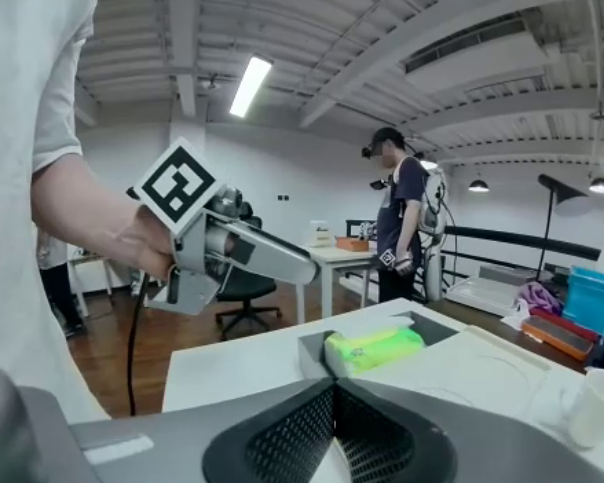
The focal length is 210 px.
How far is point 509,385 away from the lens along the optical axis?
11.6cm

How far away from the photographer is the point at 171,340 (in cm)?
163.8

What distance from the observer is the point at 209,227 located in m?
0.185

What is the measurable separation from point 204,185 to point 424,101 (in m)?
4.226

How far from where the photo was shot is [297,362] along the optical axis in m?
0.310

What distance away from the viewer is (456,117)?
2.823 meters

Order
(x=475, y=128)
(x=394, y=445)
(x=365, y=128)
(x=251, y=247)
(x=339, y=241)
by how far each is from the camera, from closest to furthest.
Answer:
1. (x=394, y=445)
2. (x=251, y=247)
3. (x=339, y=241)
4. (x=475, y=128)
5. (x=365, y=128)

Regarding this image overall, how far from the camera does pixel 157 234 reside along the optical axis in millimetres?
185

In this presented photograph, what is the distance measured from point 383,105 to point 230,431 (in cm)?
442.3

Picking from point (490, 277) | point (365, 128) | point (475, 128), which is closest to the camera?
point (490, 277)

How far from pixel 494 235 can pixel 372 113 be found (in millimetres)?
3509

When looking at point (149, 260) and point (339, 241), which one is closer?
point (149, 260)

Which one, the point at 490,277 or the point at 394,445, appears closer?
the point at 394,445

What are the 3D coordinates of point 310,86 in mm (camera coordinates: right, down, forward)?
(61, -2496, 3034)

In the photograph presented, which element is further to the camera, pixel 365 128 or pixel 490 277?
pixel 365 128

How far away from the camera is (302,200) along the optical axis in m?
4.047

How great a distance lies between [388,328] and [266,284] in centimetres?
165.0

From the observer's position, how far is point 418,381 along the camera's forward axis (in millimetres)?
158

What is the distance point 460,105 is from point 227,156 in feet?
13.485

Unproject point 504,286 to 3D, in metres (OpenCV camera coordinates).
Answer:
(0.749, 0.142, 0.546)

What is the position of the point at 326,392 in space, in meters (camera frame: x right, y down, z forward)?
(0.010, 0.071, 0.081)

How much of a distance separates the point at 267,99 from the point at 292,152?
1.048 metres

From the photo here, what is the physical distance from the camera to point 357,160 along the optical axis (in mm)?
4364
